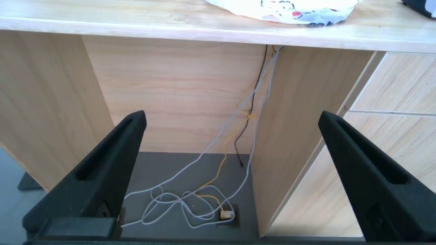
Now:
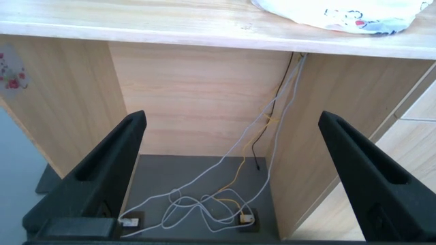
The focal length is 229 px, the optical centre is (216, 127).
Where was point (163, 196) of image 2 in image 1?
[143, 192]
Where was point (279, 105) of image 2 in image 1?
[258, 101]
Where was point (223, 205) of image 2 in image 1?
[204, 201]
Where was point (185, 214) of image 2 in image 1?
[166, 210]
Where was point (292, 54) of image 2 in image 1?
[266, 49]
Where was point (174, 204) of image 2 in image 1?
[155, 200]
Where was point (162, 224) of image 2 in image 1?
[142, 220]
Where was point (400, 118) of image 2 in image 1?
[349, 110]
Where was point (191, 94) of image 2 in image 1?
[170, 90]
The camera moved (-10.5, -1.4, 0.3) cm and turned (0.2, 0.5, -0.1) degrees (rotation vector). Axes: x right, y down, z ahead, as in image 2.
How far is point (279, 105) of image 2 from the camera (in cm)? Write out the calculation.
Same point in image 1: (258, 101)
Lens distortion: small
With the camera's turn undone = (258, 101) rotated by (-0.2, -0.5, 0.1) degrees = (256, 102)
Shift in x = 256 - 279 = -23 px
Pixels from centre = 256 - 216 = 40 px
Depth = (focal length * move right - pixels from centre * move ahead) / shift = (229 * (-10.5) - 40 * 0.3) / (-23) = (-2404.5 - 12) / (-23) = -2416.5 / (-23) = 105.1 cm
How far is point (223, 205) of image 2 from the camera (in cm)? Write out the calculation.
Same point in image 1: (204, 201)
Lens distortion: small
With the camera's turn undone = (204, 201) rotated by (-0.2, -0.5, 0.1) degrees = (202, 202)
Shift in x = 202 - 223 = -21 px
Pixels from centre = 202 - 216 = -14 px
Depth = (focal length * move right - pixels from centre * move ahead) / shift = (229 * (-10.5) - (-14) * 0.3) / (-21) = (-2404.5 - (-4.2)) / (-21) = -2400.3 / (-21) = 114.3 cm
